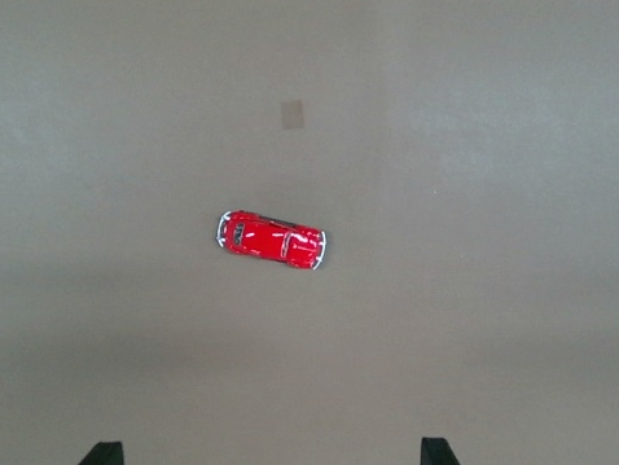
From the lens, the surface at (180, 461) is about 0.584 metres away.
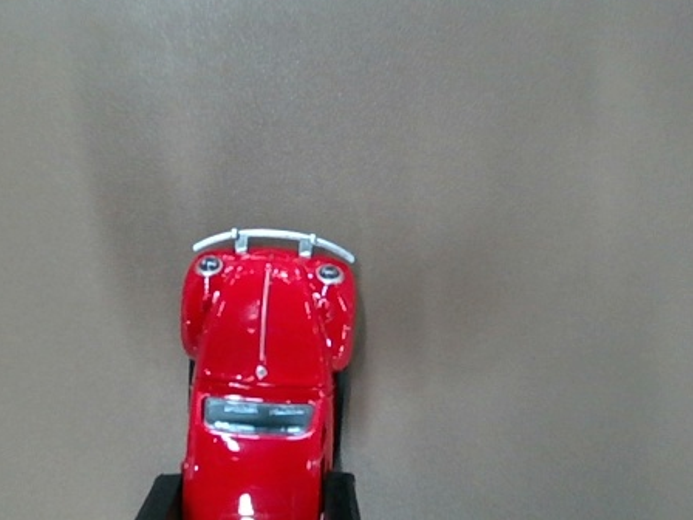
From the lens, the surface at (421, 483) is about 0.179 metres away.
